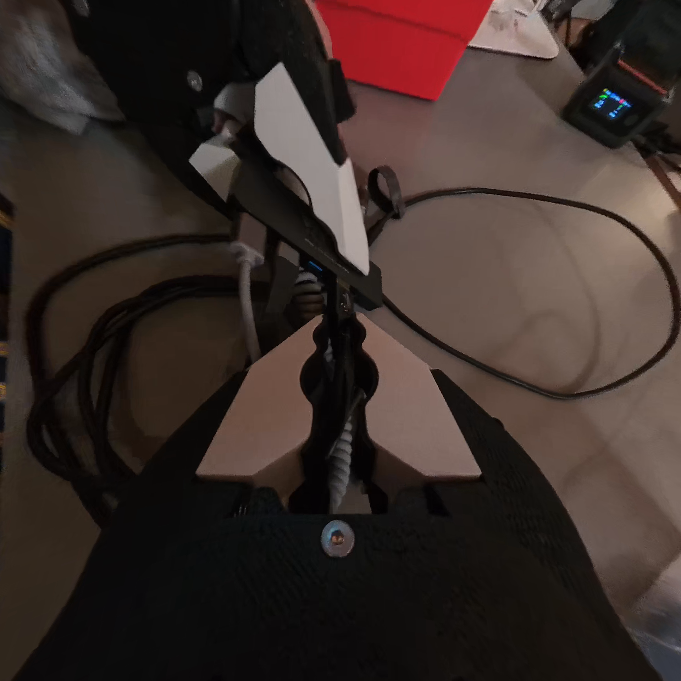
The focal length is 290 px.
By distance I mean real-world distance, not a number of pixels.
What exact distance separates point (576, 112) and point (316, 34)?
361 millimetres

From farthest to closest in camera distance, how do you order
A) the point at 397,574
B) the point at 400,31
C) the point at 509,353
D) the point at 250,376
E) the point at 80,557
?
the point at 400,31 → the point at 509,353 → the point at 80,557 → the point at 250,376 → the point at 397,574

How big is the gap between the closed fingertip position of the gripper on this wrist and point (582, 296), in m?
0.224

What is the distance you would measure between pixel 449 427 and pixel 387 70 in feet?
1.060

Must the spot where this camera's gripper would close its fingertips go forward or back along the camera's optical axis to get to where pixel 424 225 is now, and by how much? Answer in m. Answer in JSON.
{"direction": "forward", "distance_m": 0.078}

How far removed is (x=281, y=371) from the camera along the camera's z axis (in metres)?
0.095

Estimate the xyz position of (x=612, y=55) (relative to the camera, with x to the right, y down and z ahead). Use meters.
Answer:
(0.267, -0.280, 0.281)

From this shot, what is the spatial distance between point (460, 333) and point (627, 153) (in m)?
0.337

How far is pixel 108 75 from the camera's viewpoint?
116mm

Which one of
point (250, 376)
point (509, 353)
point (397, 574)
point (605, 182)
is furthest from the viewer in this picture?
point (605, 182)

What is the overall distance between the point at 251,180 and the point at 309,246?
0.124 ft

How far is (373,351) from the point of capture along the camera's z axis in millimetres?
104

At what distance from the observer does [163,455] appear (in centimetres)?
6.9

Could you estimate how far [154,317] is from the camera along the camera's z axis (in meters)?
0.167

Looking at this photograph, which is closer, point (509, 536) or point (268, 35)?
point (509, 536)

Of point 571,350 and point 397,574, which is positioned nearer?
point 397,574

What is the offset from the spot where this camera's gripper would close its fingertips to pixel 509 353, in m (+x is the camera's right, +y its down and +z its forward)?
(0.124, 0.023, 0.056)

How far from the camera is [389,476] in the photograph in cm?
7.0

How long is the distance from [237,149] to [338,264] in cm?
7.1

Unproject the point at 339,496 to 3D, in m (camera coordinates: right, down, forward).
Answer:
(0.000, 0.082, 0.149)

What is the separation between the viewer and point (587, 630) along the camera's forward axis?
4.1cm

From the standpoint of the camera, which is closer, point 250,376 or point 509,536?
point 509,536

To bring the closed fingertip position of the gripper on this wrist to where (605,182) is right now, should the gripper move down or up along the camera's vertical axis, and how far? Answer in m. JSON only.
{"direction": "up", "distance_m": 0.152}

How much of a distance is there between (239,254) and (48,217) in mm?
150

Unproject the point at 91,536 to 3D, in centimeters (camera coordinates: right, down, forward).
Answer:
(-11.4, 9.0, 13.1)

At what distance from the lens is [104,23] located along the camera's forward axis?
105 mm

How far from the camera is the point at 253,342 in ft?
0.413
